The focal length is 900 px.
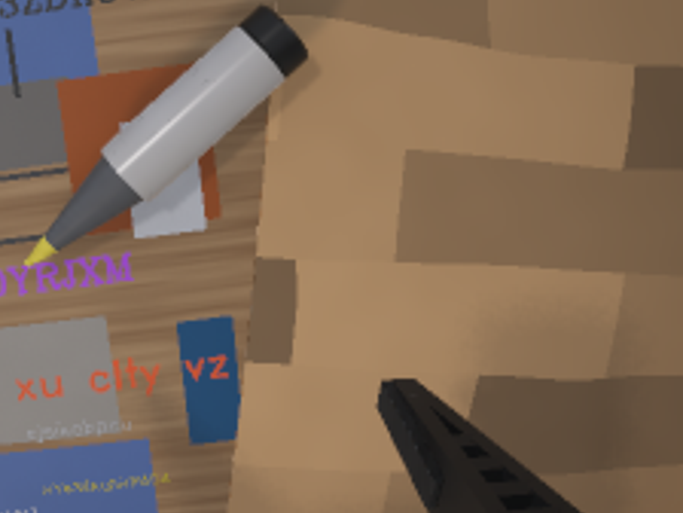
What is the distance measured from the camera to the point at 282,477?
0.882 feet

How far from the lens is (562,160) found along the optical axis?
26.6 cm

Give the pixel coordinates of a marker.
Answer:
(181, 126)

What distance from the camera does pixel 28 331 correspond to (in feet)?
0.796

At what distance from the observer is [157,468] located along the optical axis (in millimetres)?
261
